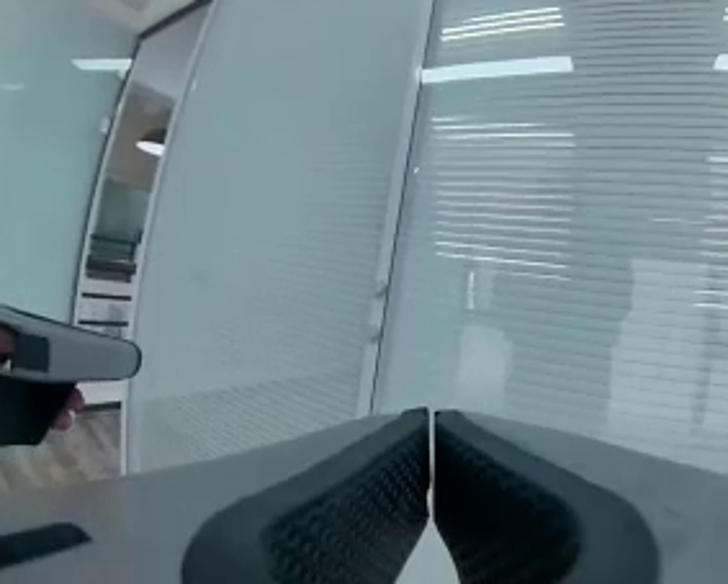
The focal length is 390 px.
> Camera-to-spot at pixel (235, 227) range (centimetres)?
111.1 centimetres
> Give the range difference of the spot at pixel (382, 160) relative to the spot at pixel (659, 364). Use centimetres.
31.9 centimetres
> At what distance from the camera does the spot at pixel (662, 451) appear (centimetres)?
51.7 centimetres
